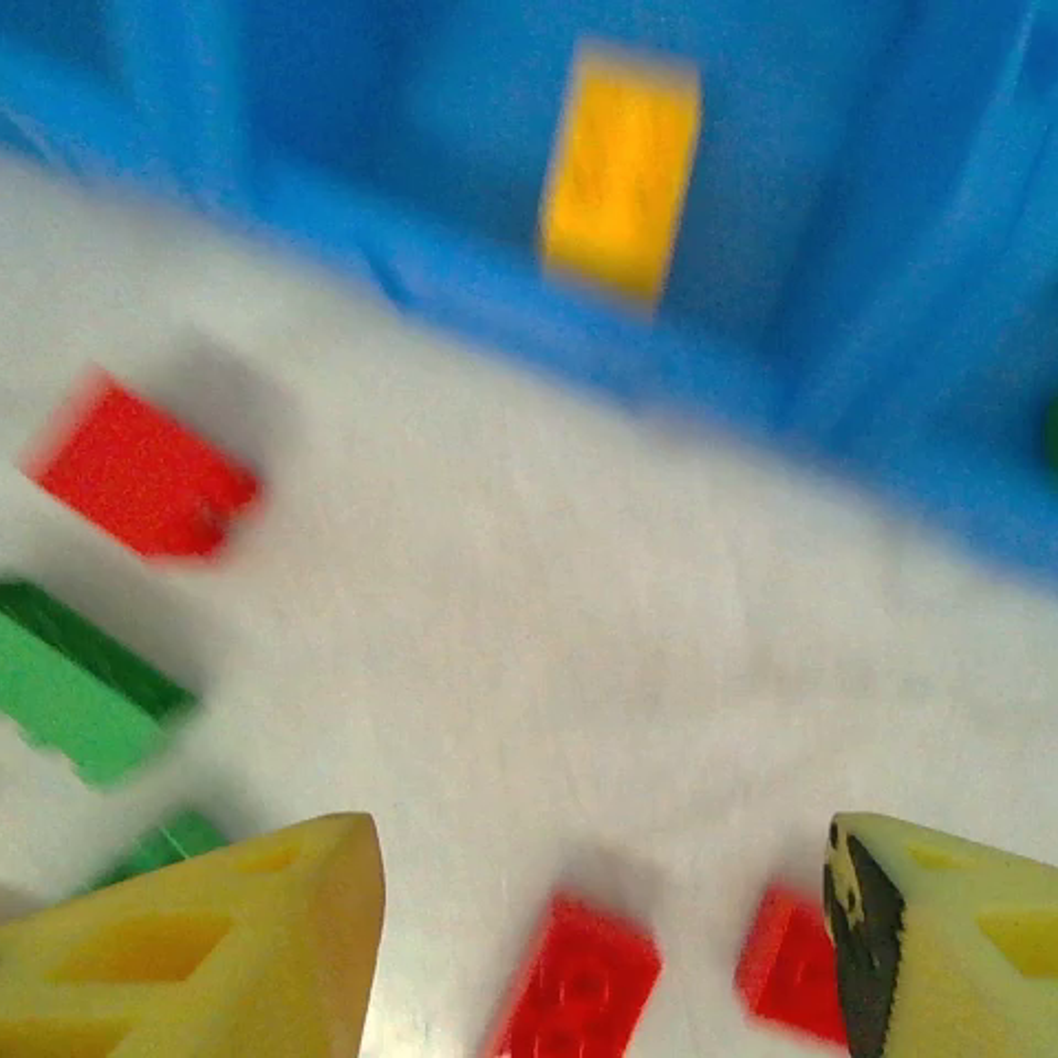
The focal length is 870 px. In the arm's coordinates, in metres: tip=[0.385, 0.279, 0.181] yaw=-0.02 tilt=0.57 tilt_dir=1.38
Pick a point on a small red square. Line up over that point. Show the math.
Small red square: at (583, 990)
Spot straight below the gripper: (543, 714)
Error right in the image ≈ 0.009 m
Error up in the image ≈ -0.070 m
Image right, in the arm's axes = (cos(yaw), sin(yaw)) = (cos(-0.02), sin(-0.02)) = (1.000, -0.020)
Image up, in the arm's axes = (-sin(yaw), cos(yaw)) = (0.020, 1.000)
Move = error right · image right + error up · image up = 0.009 · (1.000, -0.020) + (-0.070) · (0.020, 1.000) = (0.008, -0.070) m
New position = tip + move = (0.385, 0.279) + (0.008, -0.070) = (0.393, 0.209) m
Length of the move = √(0.008² + (-0.070)²) = 0.070 m
Already lined up (within 0.02 m)? 0.070 ≥ 0.02, so no
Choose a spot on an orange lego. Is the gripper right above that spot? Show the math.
Orange lego: at (627, 144)
Spot straight below the gripper: (543, 714)
Error right in the image ≈ 0.020 m
Error up in the image ≈ 0.142 m
Image right, in the arm's axes = (cos(yaw), sin(yaw)) = (cos(-0.02), sin(-0.02)) = (1.000, -0.020)
Image up, in the arm's axes = (-sin(yaw), cos(yaw)) = (0.020, 1.000)
Move = error right · image right + error up · image up = 0.020 · (1.000, -0.020) + 0.142 · (0.020, 1.000) = (0.023, 0.142) m
New position = tip + move = (0.385, 0.279) + (0.023, 0.142) = (0.408, 0.421) m
Length of the move = √(0.023² + 0.142²) = 0.144 m
Lined up (within 0.02 m)? 0.144 ≥ 0.02, so no
